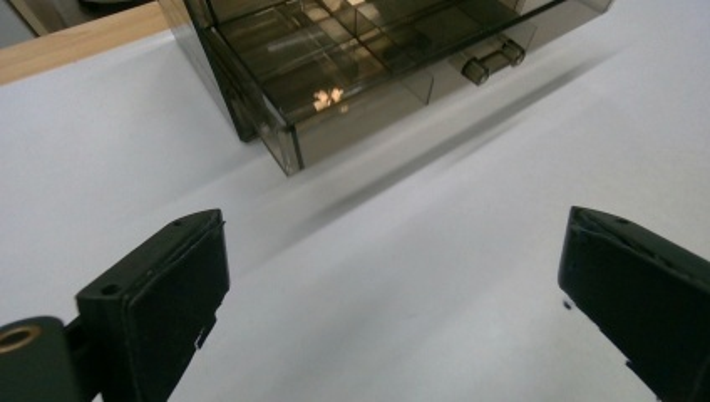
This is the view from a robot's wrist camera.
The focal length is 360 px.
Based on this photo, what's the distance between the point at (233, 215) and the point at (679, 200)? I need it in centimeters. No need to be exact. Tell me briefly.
The point at (679, 200) lies at a distance from the point at (233, 215) of about 23 centimeters.

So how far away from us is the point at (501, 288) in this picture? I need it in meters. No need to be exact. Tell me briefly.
The z-distance from the camera to the point at (501, 288) is 0.17 meters.

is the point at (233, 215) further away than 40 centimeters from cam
No

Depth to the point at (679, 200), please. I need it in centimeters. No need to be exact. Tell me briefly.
The camera is separated from the point at (679, 200) by 19 centimeters.

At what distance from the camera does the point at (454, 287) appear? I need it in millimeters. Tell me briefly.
The distance between the lens and the point at (454, 287) is 167 millimeters.

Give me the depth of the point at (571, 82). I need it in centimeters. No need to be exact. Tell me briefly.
The camera is separated from the point at (571, 82) by 24 centimeters.

